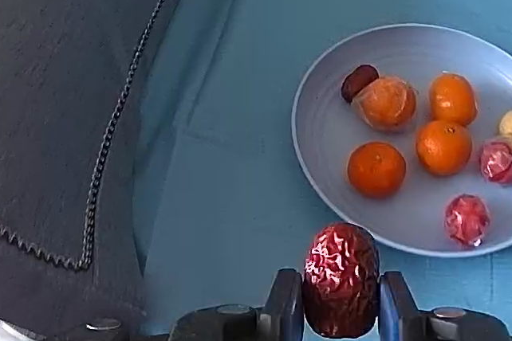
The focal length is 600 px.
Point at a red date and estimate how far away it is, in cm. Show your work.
Pixel: (341, 279)
Opposite edges: (341, 222), (341, 339)
Size in the image = 339 - 222 = 117 px
True size ~ 2.9 cm
Depth = focal length * true size / size in the image = 600 * 2.9 / 117 = 14.9 cm
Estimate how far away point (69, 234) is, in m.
0.294
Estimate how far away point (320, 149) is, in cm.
40.3
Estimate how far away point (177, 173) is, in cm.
38.2
